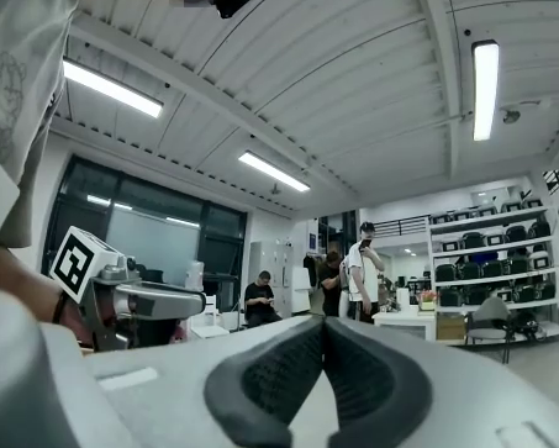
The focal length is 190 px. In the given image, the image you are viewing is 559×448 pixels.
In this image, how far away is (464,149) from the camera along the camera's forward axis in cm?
179.7

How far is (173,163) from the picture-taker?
315.7 centimetres

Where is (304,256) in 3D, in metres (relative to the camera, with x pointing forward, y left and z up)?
(4.967, -0.650, -0.871)

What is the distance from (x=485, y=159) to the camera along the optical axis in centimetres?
179.6

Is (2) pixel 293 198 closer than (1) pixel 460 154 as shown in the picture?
No

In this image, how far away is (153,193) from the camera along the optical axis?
10.871 ft

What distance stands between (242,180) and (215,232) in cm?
126.3

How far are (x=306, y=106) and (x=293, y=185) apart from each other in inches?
49.61

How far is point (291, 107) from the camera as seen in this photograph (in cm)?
188.8

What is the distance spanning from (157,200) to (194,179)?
0.812 m

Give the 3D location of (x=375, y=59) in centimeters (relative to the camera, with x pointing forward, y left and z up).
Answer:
(115.3, -74.6, 144.9)

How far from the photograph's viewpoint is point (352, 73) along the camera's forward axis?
1.350 meters

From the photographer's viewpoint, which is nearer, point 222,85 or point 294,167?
point 222,85

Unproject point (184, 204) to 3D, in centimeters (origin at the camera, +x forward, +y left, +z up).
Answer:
(372.6, 192.9, 39.1)

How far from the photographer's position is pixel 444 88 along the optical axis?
3.432 ft

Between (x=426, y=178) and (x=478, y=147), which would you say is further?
(x=426, y=178)

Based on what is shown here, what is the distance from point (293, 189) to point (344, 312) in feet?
8.771

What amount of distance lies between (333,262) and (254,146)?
80.03 inches

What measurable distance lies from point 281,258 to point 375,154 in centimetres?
283.0

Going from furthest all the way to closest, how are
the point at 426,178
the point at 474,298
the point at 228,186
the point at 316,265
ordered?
the point at 316,265 → the point at 228,186 → the point at 426,178 → the point at 474,298

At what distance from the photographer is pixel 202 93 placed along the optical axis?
1575 millimetres

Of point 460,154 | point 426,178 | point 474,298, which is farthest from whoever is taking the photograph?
point 426,178

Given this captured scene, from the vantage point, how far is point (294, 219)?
5.038 m
